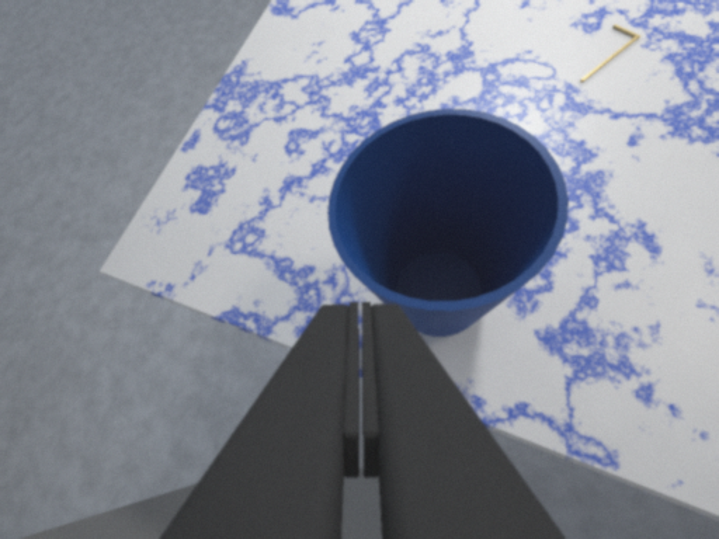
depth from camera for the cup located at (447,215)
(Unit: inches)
approx. 7.5 in
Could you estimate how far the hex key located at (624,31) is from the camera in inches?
approx. 10.5 in
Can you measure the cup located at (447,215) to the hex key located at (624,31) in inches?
approx. 9.0 in
